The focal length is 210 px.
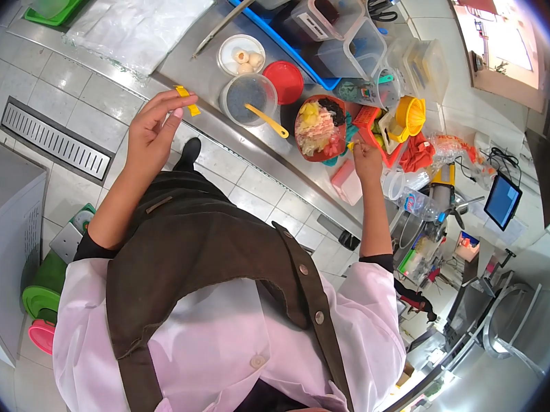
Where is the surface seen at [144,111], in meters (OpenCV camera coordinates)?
(-0.157, -0.116, 0.202)

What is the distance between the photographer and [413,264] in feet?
5.106

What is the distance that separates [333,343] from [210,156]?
1.209 metres

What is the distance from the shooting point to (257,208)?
1.565 meters

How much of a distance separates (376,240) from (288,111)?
361 millimetres

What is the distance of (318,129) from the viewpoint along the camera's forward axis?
477 mm

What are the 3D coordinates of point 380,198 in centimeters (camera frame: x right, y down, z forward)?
(22.2, -1.7, 40.8)

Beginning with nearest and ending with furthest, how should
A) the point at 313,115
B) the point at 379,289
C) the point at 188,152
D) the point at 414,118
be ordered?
1. the point at 379,289
2. the point at 313,115
3. the point at 414,118
4. the point at 188,152

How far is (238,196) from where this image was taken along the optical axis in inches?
57.87

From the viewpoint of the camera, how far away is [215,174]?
4.383ft

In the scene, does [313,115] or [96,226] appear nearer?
[96,226]

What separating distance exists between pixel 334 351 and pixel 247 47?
53.9 cm

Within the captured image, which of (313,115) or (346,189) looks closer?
(313,115)

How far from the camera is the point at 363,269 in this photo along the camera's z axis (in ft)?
1.203

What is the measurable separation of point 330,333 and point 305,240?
187.8cm

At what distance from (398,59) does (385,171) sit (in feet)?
1.240

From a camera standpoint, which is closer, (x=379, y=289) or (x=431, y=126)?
(x=379, y=289)

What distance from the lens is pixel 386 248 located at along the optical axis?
391mm

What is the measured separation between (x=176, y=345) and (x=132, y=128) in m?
0.234

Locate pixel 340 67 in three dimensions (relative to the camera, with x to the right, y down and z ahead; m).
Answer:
(0.143, -0.295, 0.366)

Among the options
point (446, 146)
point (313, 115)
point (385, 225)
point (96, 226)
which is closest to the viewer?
point (96, 226)

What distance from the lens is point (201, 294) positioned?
0.168 meters

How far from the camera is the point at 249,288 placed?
0.184 metres
